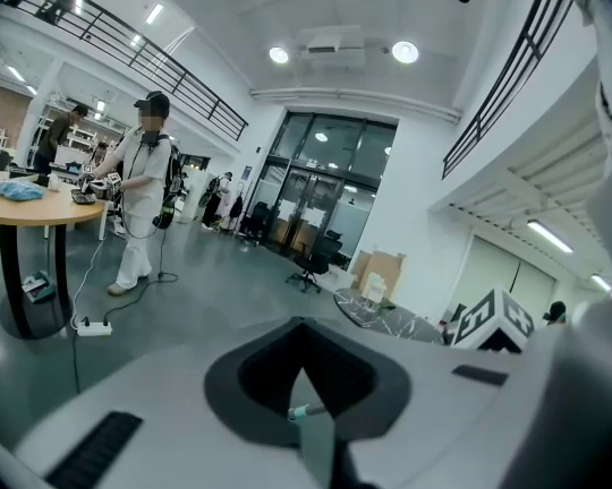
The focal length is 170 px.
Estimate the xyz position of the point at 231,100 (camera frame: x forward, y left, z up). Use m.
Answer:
(3.646, 2.096, 4.041)

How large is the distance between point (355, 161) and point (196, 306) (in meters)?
4.548

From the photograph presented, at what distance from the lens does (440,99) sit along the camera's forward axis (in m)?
2.587

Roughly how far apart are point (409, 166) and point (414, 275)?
244.5 centimetres

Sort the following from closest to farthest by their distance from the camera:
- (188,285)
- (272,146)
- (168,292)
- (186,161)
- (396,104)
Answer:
(168,292), (188,285), (396,104), (272,146), (186,161)

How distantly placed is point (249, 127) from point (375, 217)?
15.478 feet

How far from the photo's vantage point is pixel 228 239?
4.123m

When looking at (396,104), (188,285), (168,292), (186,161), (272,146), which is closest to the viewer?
(168,292)

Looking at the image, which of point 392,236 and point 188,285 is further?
point 392,236

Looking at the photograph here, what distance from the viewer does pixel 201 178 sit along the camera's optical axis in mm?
4414

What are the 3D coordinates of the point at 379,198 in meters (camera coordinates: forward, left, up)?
(3.600, -1.653, 1.027)

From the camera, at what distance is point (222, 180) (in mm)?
3850

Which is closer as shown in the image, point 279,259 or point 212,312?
point 212,312

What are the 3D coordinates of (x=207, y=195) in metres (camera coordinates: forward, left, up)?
(3.752, 2.411, 1.193)

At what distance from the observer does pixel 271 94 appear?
4.011 metres

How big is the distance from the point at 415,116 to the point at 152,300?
577.7 centimetres

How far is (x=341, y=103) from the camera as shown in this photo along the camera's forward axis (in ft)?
12.149

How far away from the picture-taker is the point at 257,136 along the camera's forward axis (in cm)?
454.2

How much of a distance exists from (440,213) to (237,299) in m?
4.130

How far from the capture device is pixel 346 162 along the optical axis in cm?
422.8

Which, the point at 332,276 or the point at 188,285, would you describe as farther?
the point at 332,276

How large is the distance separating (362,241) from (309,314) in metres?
2.199

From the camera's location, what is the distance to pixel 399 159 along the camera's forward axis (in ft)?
11.082
